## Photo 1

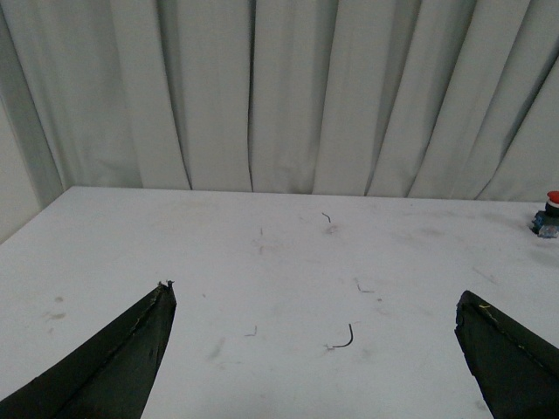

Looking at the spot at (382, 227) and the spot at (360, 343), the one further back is the spot at (382, 227).
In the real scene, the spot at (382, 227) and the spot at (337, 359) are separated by 29 centimeters, point to point.
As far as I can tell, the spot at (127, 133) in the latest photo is 62 centimeters from the camera.
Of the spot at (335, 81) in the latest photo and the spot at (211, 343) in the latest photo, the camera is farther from the spot at (335, 81) in the latest photo.
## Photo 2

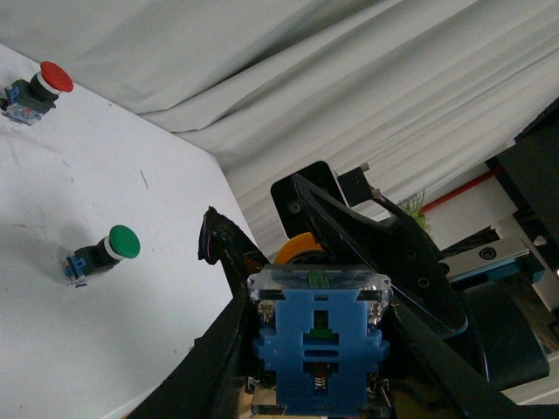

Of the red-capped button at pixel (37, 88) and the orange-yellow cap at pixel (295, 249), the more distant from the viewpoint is the red-capped button.
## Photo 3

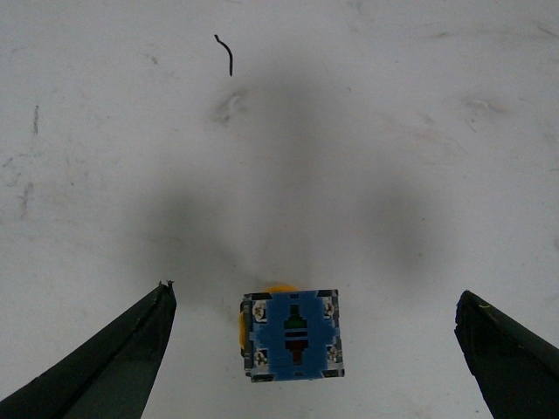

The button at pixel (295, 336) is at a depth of 12 centimeters.
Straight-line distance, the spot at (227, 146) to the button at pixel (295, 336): 13 centimeters.
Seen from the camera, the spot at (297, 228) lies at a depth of 20 centimeters.
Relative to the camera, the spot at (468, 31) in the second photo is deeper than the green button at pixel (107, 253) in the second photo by 48 centimeters.
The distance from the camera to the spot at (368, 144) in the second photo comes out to 116 centimeters.
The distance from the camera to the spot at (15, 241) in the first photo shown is 54 centimeters.
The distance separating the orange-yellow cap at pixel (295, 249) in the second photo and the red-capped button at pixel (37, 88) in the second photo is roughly 39 centimeters.
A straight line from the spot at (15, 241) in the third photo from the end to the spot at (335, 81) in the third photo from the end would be 56 centimeters long.
